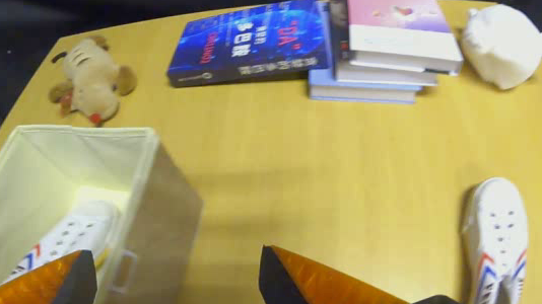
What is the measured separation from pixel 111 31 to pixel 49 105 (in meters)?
0.299

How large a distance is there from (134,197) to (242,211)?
17.6cm

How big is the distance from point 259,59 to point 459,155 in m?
0.332

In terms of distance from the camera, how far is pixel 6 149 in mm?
302

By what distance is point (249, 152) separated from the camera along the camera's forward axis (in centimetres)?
45.6

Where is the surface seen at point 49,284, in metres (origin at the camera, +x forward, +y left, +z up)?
(0.096, 0.078, -0.061)

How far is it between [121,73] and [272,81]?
290 mm

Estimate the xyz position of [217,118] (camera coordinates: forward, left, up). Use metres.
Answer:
(0.503, 0.081, 0.060)

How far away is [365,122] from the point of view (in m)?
0.464

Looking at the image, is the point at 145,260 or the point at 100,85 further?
the point at 100,85

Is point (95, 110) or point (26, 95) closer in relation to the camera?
point (95, 110)

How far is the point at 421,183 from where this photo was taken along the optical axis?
0.388 metres

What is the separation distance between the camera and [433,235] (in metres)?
0.341

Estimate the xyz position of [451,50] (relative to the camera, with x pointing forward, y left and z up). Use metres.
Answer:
(0.399, -0.264, 0.149)

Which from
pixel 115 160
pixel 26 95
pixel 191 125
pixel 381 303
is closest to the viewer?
pixel 381 303

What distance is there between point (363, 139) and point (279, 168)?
0.124 meters

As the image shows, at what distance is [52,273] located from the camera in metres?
0.104

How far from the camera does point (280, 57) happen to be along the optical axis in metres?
0.475

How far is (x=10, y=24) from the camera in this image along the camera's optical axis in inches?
28.49

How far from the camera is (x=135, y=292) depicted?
0.785ft

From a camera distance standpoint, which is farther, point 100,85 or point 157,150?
point 100,85

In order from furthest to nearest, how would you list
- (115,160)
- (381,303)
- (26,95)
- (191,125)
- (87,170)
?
(26,95)
(191,125)
(87,170)
(115,160)
(381,303)

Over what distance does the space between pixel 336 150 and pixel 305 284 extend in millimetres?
336
